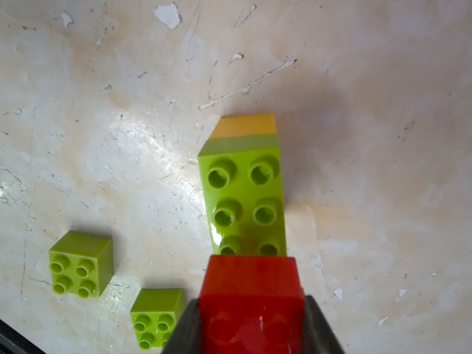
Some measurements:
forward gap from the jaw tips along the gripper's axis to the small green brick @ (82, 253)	0.067m
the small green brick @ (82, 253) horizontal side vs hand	left
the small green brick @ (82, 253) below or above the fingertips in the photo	above
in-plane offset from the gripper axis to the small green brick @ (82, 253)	left 0.107m, then down 0.042m
